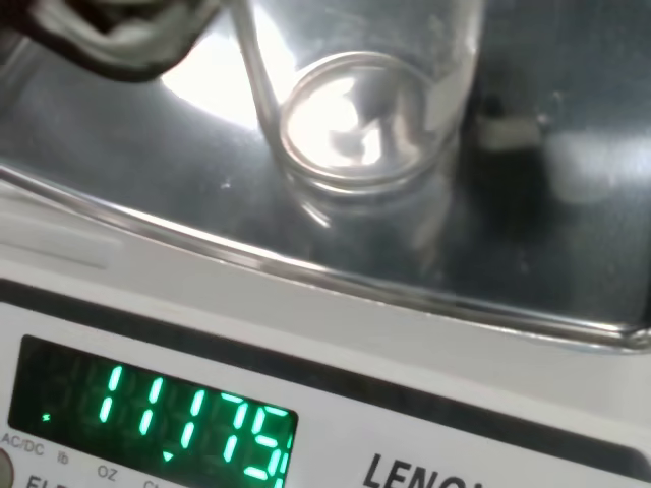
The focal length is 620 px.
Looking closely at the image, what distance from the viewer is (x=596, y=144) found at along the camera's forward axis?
0.478 ft

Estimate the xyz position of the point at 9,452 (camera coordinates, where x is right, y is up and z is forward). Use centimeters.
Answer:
(-8.4, -5.5, 16.5)

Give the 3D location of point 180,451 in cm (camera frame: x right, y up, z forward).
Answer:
(-3.7, -5.1, 15.5)

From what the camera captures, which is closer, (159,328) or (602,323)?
(602,323)

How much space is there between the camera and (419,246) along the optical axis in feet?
0.45

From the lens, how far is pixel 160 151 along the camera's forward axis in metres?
0.16

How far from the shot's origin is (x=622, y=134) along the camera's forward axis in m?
0.15

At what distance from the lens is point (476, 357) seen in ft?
0.46

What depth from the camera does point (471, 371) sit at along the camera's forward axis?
139 millimetres

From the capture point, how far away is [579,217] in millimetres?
138

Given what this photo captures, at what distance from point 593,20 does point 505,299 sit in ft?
0.27

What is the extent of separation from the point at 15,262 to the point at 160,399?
0.05 metres

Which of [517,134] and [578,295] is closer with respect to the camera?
[578,295]

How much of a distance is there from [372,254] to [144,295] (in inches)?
2.36

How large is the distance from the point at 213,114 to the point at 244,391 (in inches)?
2.80

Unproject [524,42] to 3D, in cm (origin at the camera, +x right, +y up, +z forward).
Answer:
(5.0, 5.2, 16.1)

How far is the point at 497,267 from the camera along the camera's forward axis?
13.3cm

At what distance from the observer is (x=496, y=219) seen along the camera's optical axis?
140 mm

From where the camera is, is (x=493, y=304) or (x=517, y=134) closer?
(x=493, y=304)

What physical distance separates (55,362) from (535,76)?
5.59 inches

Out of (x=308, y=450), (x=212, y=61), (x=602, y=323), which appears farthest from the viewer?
(x=212, y=61)

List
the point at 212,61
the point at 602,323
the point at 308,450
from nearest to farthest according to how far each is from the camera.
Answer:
the point at 602,323, the point at 308,450, the point at 212,61

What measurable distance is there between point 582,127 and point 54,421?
151 millimetres
